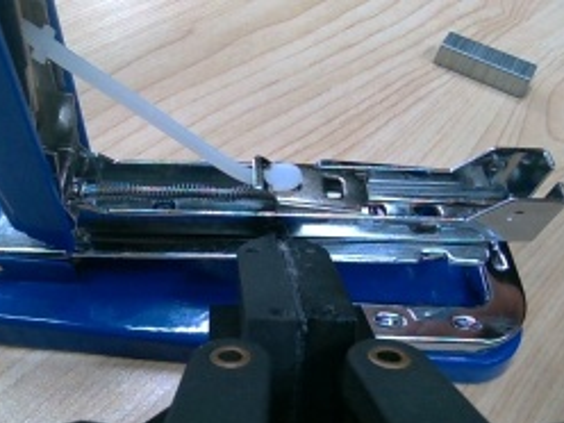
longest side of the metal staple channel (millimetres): 35
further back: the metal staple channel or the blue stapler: metal staple channel
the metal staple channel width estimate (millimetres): 14
